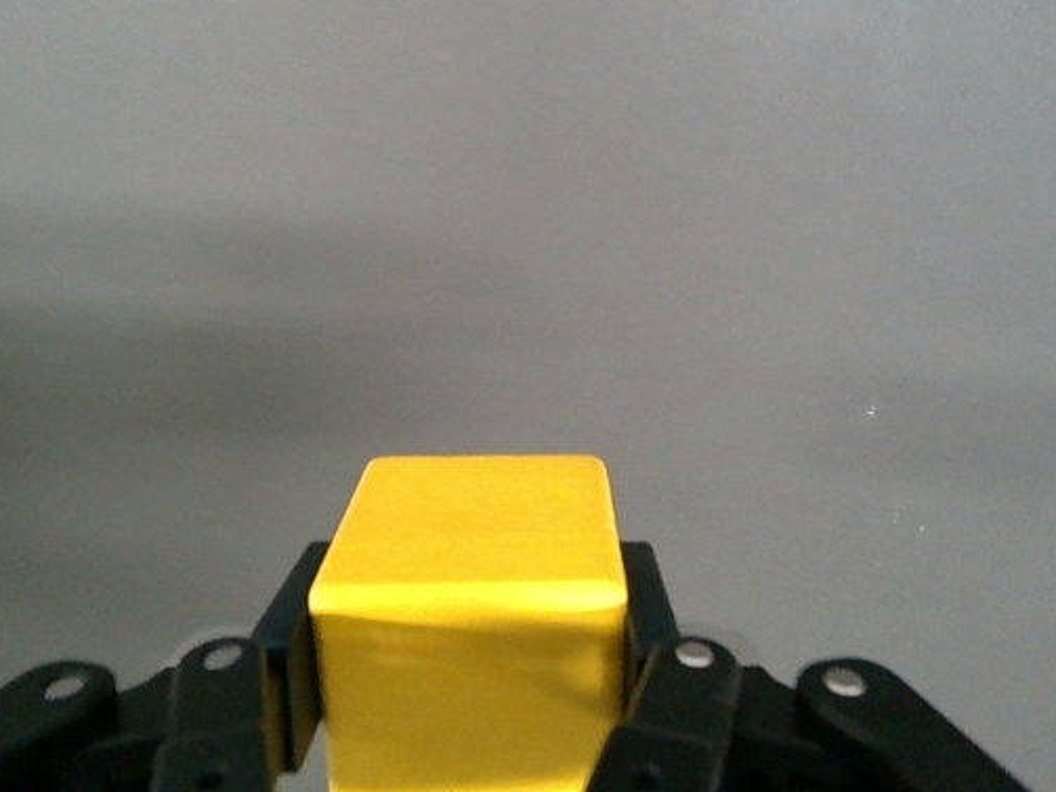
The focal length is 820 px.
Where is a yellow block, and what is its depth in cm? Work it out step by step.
Location: (471, 587)
Opposite edges: (315, 632), (622, 632)
Size in pixels = 622 − 315 = 307 px
Actual size ≈ 4.7 cm
Depth = focal length × actual size / size in pixels = 820 × 4.7 / 307 = 12.6 cm
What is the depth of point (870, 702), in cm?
10.1
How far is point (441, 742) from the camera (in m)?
0.13
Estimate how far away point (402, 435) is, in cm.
48.2
